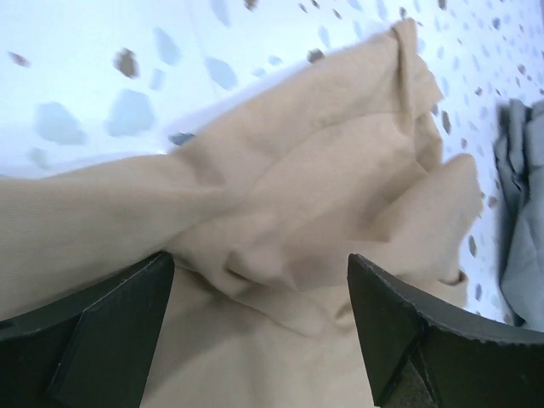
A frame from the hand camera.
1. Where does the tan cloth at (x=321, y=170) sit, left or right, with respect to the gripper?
right
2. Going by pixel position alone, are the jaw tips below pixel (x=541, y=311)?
no
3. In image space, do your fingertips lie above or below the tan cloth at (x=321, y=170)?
below
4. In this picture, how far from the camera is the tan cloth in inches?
about 7.6 inches
